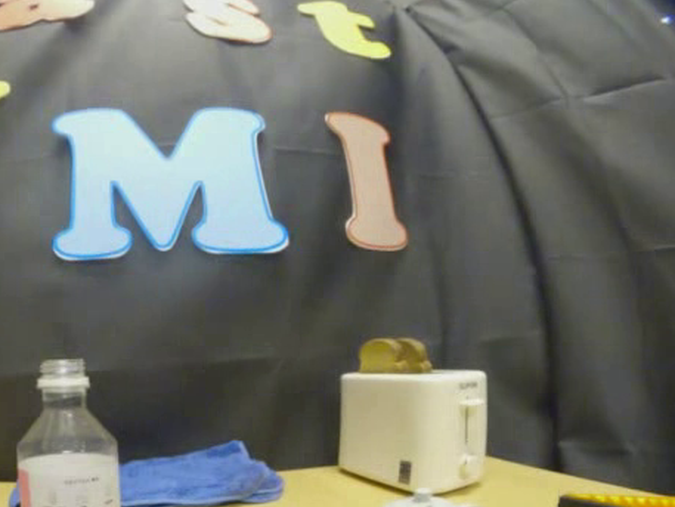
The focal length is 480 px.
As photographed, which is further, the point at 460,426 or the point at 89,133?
the point at 89,133

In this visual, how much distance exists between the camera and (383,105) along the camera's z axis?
3.388ft

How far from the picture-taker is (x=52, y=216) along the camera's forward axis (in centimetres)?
61.5

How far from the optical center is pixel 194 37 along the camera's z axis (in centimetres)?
87.4

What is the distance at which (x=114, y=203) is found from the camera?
66.3cm

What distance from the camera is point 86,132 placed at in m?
0.681

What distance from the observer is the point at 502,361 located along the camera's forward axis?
0.953 meters

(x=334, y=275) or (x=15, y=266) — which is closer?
(x=15, y=266)

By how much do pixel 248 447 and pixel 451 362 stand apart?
44.2 cm

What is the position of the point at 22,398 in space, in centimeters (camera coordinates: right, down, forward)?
(-43.2, 22.3, 51.6)

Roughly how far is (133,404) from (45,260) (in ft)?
0.915

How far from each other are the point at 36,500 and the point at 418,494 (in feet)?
0.932

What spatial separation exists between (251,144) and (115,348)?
1.519 ft

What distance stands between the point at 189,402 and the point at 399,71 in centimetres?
100.0

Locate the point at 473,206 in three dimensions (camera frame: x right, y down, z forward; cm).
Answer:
(31.9, -13.3, 105.1)

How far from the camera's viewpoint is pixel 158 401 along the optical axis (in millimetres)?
612

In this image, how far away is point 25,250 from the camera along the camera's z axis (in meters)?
0.579

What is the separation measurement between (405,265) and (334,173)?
226mm

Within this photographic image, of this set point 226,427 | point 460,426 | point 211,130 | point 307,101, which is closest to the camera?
point 460,426

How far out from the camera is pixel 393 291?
2.848 feet

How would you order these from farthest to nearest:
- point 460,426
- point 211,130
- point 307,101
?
point 307,101, point 211,130, point 460,426

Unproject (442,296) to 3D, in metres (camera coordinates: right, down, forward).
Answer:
(0.212, 0.082, 0.930)

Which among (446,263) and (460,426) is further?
(446,263)
